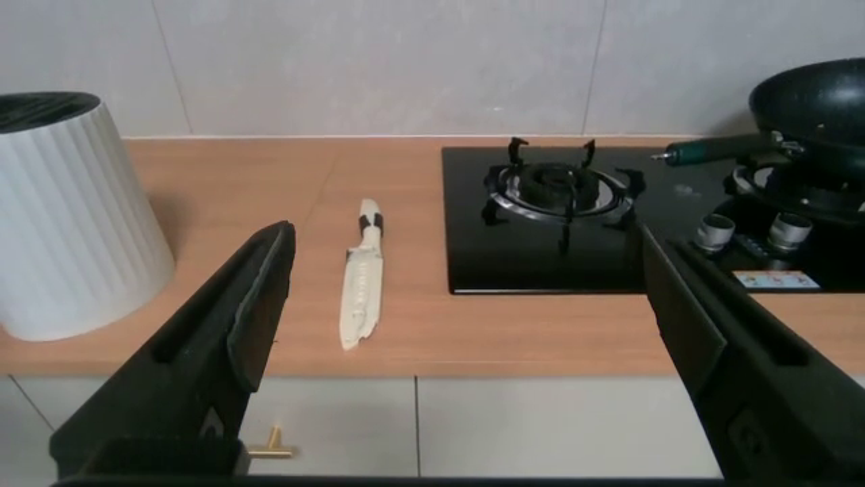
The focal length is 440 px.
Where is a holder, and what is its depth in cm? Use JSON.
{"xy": [68, 210], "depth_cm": 40.2}
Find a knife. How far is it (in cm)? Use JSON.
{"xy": [361, 271], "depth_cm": 46.4}
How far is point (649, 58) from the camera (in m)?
0.79
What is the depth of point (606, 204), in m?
0.58
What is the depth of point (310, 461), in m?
0.52
